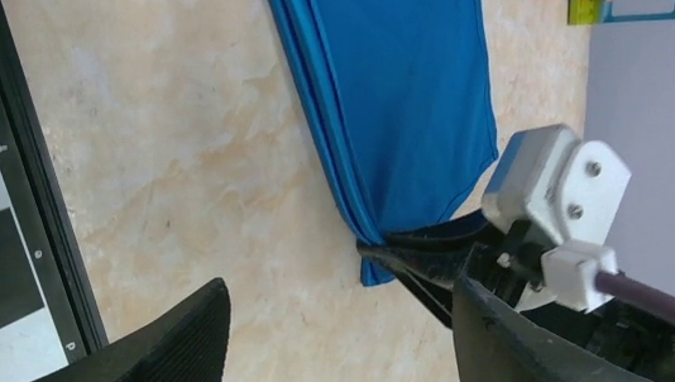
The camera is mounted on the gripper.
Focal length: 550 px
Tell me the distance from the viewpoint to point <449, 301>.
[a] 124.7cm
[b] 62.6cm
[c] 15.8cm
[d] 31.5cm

d

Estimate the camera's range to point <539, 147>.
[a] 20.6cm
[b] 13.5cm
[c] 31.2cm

a

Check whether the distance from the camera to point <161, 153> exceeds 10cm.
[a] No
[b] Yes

b

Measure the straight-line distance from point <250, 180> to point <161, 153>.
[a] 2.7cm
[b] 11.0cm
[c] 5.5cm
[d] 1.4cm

c

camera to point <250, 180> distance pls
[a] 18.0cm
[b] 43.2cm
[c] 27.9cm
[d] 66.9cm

c

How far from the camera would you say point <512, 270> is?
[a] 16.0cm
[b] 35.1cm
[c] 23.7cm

c

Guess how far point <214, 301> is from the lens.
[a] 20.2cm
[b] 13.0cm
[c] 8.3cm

b

